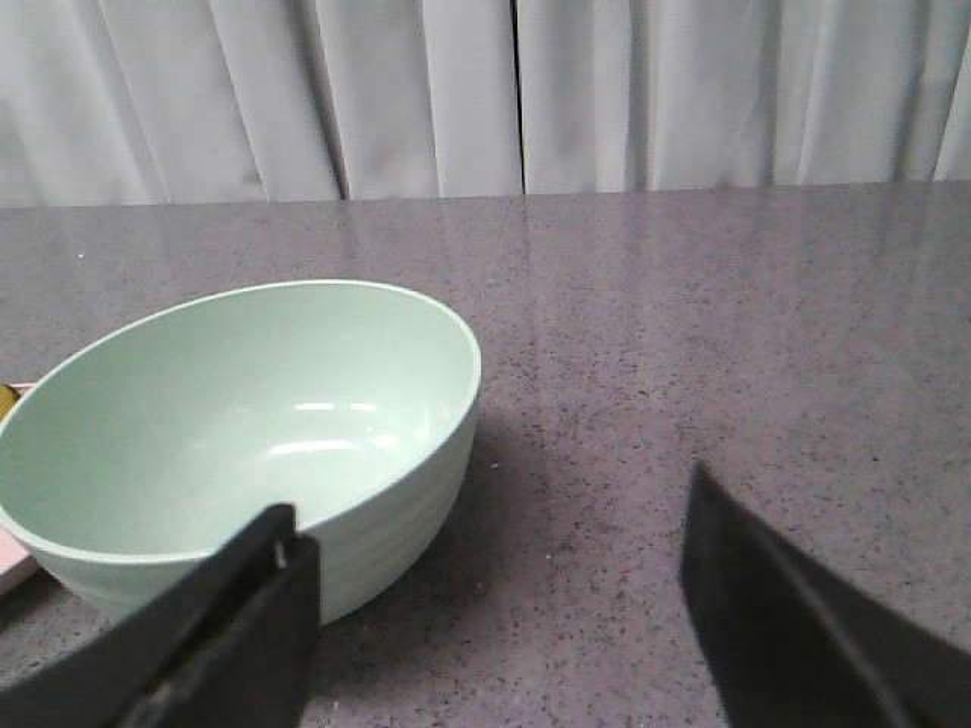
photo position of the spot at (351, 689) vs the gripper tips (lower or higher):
lower
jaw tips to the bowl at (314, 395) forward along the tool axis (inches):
11
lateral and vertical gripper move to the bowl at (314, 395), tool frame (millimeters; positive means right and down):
[-97, 99]
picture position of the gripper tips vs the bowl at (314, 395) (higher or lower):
lower
